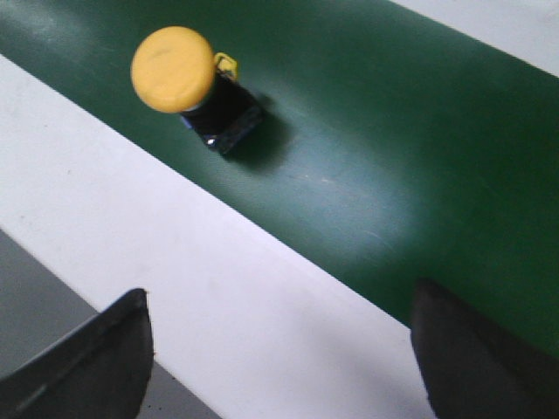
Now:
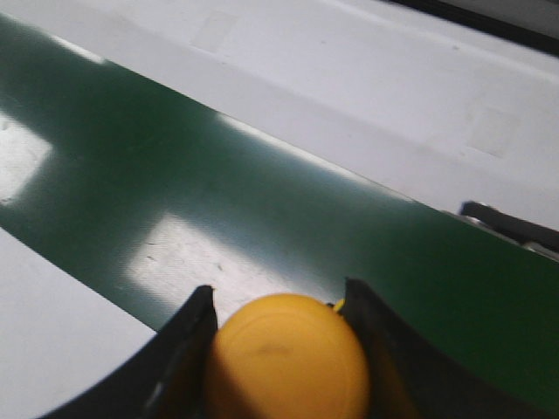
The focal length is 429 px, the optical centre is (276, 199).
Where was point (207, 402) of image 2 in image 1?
on the gripper
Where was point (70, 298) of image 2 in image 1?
[141, 180]
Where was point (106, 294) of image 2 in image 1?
[184, 174]
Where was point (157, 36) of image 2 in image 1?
out of view
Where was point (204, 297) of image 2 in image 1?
on the gripper
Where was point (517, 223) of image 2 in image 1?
out of view
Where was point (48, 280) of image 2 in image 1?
[117, 161]
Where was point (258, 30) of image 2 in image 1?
out of view
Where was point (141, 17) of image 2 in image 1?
out of view
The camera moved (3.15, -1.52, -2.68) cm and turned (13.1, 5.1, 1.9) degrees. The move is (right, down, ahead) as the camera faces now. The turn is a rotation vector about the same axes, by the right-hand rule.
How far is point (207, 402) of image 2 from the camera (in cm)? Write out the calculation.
Match in image 1: it moves with the camera, so can't triangulate
Depth by eye: about 9.0 cm
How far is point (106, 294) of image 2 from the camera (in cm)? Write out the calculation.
Match in image 1: (184, 174)
Lens distortion: small
Without the rotation = (184, 174) rotated by (-13.1, -5.1, -1.9) degrees = (142, 277)
Shift in x = 142 - 106 = 36 px
Pixels from centre = 142 - 276 = -134 px
Depth = (focal length * move right - pixels from centre * move ahead) / shift = (429 * 3.15 - (-134) * (-2.68)) / 36 = (1351.35 - 359.12) / 36 = 992.23 / 36 = 27.6 cm
